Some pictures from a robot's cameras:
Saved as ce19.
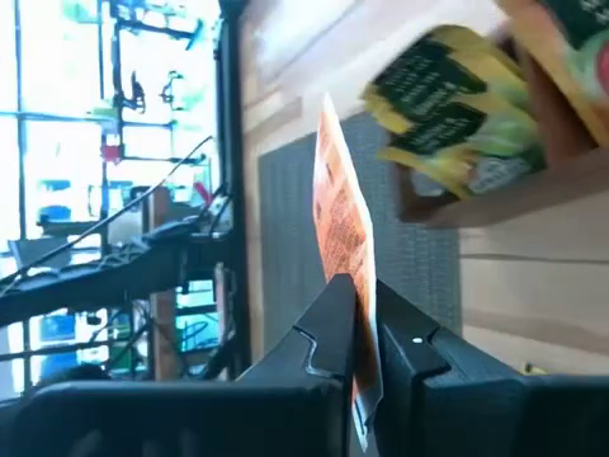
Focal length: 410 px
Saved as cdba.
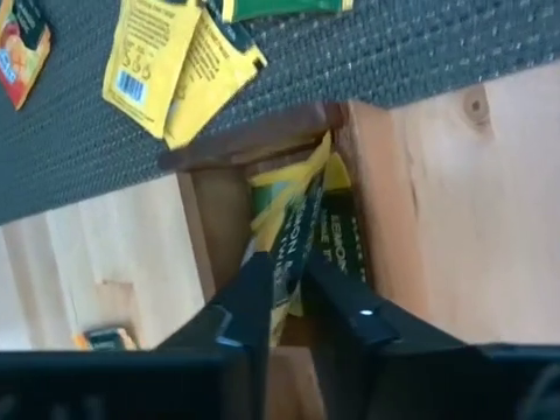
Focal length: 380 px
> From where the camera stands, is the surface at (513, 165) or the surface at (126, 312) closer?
Closer: the surface at (513, 165)
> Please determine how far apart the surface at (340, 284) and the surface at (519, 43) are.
Just about 11.4 cm.
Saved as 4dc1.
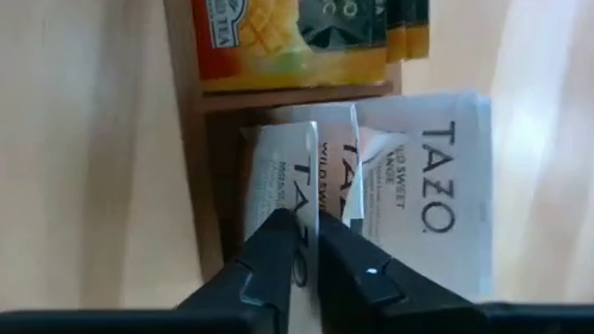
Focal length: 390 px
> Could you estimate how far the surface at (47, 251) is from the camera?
The depth is 15.7 cm.
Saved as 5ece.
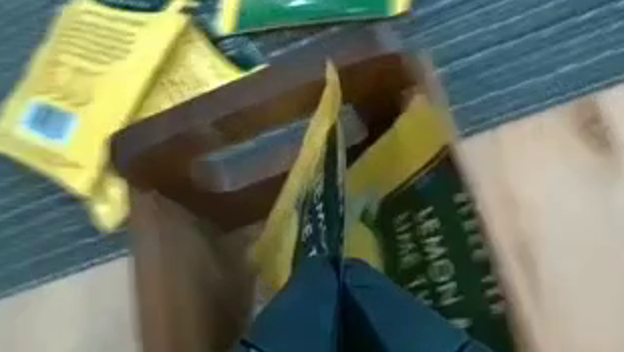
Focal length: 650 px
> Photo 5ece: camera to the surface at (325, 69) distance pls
13.0 cm or so.
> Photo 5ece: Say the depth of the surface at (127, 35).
It's roughly 22.8 cm from the lens.
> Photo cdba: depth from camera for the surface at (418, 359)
About 5.3 cm.
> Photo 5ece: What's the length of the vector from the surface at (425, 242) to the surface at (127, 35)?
14.6 cm or so.
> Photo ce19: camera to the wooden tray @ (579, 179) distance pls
I'd say 19.9 cm.
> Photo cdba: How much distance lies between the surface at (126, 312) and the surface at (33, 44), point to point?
Around 20.5 cm.
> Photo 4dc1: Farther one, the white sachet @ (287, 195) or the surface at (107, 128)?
It would be the surface at (107, 128).
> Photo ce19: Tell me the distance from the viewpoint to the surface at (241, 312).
Approximately 64.0 cm.
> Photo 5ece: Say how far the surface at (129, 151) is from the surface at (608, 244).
Somewhere around 11.7 cm.
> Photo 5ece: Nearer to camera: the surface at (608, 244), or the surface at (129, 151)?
The surface at (129, 151) is the nearer one.
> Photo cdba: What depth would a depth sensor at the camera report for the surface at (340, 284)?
It's roughly 8.4 cm from the lens.
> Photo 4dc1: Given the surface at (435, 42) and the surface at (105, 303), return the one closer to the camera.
That's the surface at (105, 303).
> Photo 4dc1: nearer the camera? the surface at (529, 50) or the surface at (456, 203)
Pretty sure it's the surface at (456, 203).
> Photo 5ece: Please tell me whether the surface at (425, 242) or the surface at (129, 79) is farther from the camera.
The surface at (129, 79), by depth.
